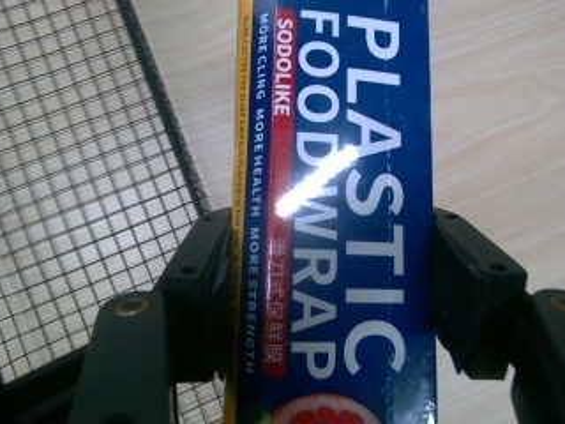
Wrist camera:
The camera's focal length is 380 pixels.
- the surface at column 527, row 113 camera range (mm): 282
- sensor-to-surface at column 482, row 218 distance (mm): 276
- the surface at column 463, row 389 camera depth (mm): 270
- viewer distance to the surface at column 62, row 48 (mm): 263
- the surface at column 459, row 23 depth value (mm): 283
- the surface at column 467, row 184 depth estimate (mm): 277
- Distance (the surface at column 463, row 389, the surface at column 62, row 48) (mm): 368
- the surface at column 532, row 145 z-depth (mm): 281
